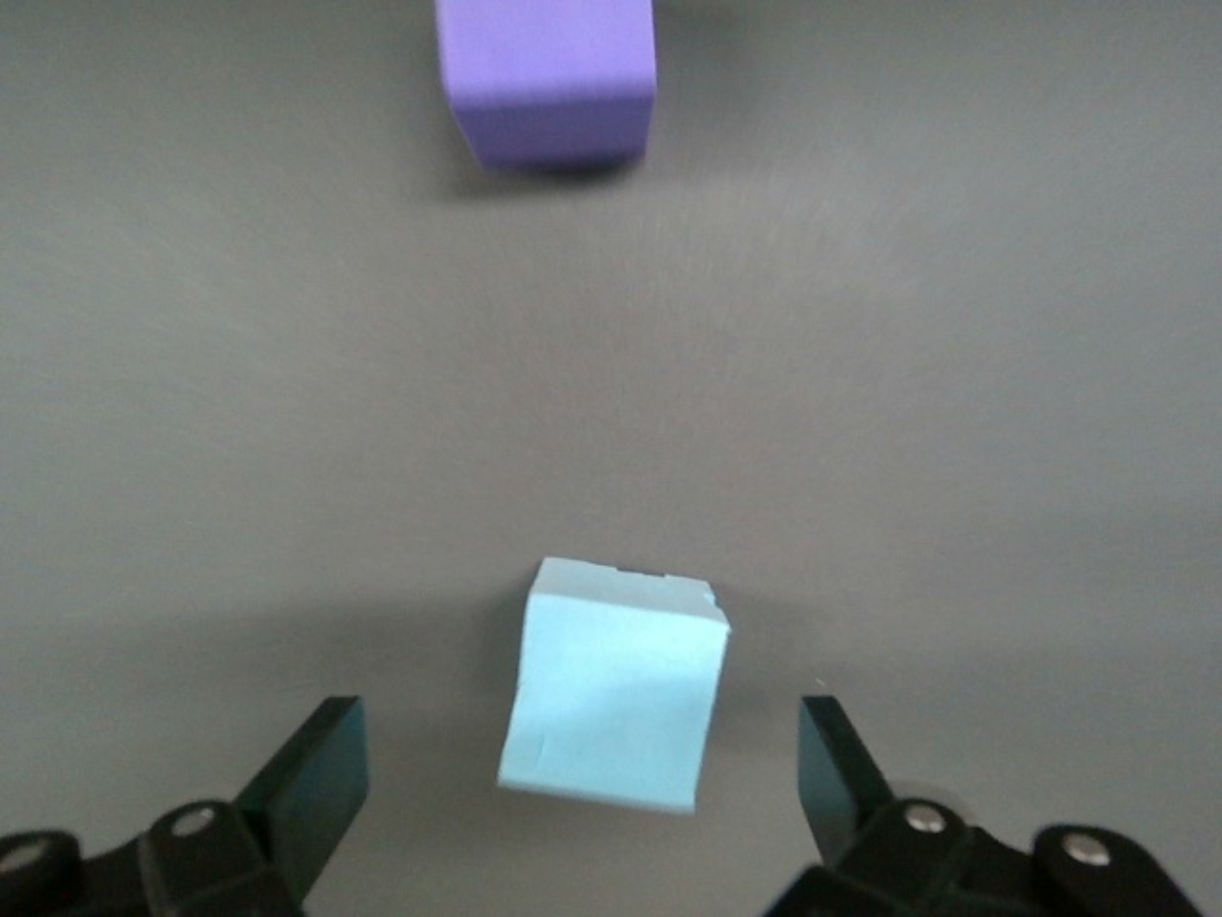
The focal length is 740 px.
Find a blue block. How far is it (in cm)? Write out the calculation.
Position in the image: (615, 684)
Opposite edges: (518, 670), (714, 702)
Size in pixels = √((714 − 518)² + (702 − 670)²) = 199 px
True size ≈ 5.7 cm
Depth = focal length × true size ÷ size in pixels = 740 × 5.7 ÷ 199 = 21.2 cm
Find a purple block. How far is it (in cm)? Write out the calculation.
Position in the image: (548, 77)
Opposite edges: (443, 85), (655, 85)
Size in pixels = 655 − 443 = 212 px
True size ≈ 6.1 cm
Depth = focal length × true size ÷ size in pixels = 740 × 6.1 ÷ 212 = 21.3 cm
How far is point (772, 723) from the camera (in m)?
0.285
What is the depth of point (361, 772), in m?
0.150
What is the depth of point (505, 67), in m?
0.208
